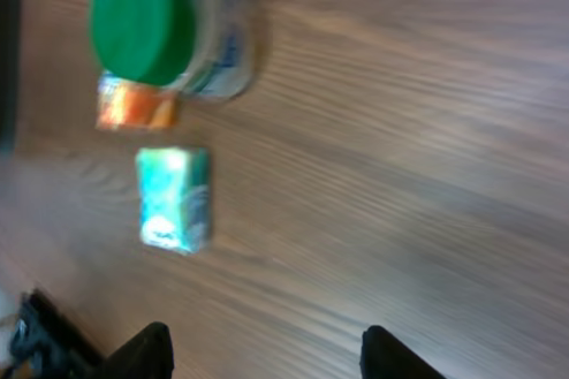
Give the horizontal offset in the image from the fingertips to the green cap @ (x=143, y=29). -> About 6.3 cm left.
how much further does the gripper need to advance to be level with the green cap @ (x=143, y=29) -> Approx. 13.1 cm.
wrist cam says up or down from the tool axis for the green cap @ (x=143, y=29)? -> Nudge it up.
